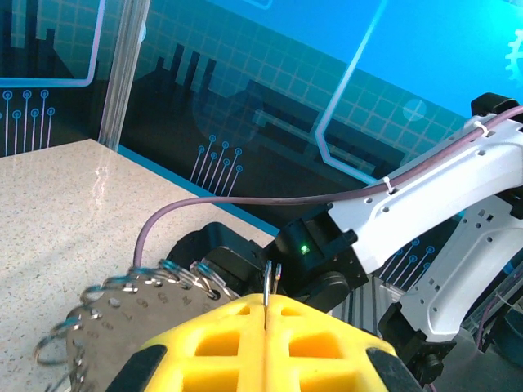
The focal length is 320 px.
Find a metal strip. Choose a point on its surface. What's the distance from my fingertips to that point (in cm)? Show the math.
Where the fingertips would meet: at (265, 312), depth: about 9.3 cm
Metal strip: at (135, 11), depth: about 71.6 cm
Forward = object depth - fingertip depth = 71.6 - 9.3 = 62.3 cm
Right of the fingertips: about -28.8 cm
Down from the fingertips: about -45.2 cm
Straight-line distance = sqrt(forward^2 + right^2 + down^2) = sqrt(62.3^2 + (-28.8)^2 + (-45.2)^2) = 82.2 cm
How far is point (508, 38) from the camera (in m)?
0.560
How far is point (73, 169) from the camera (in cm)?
67.1
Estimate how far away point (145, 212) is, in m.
0.642
